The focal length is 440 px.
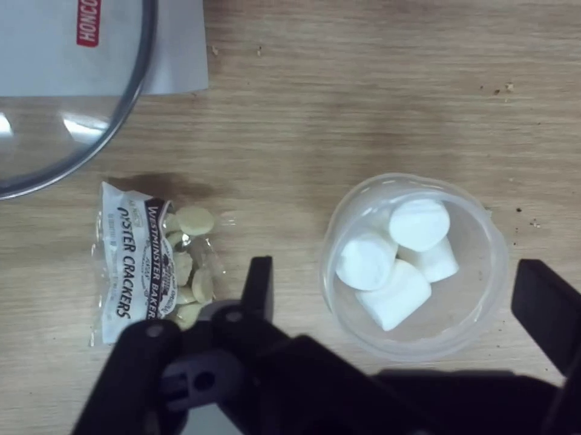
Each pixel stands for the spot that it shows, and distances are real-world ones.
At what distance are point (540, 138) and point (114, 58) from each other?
234 millimetres

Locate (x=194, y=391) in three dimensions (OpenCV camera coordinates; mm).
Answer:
(-24, 44, 114)

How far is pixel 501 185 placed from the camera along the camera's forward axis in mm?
269

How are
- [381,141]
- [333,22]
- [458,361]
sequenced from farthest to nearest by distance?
1. [458,361]
2. [381,141]
3. [333,22]

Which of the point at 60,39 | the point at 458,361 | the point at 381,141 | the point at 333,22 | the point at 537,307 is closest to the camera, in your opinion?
the point at 537,307

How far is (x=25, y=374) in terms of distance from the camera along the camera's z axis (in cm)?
30.0

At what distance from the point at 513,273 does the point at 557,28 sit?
0.151 m

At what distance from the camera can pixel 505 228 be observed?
278mm

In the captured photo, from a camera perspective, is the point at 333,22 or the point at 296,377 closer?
the point at 296,377

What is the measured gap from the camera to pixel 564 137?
260 millimetres

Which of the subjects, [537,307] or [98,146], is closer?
[537,307]

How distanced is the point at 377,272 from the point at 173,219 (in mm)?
117

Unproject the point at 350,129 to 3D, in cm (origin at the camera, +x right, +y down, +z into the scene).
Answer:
(3.5, -5.1, 25.5)

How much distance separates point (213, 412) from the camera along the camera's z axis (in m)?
0.306

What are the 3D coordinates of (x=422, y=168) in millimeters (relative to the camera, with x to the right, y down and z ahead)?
(79, -30, 264)

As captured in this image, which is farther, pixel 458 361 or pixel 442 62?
pixel 458 361

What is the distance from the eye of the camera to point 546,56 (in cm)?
24.5

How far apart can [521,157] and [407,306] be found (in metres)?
0.121

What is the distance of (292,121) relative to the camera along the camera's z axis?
253 millimetres

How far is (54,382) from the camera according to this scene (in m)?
0.303

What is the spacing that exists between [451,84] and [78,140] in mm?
211

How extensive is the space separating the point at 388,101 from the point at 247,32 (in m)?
0.085

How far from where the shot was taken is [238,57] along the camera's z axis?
24.1 centimetres
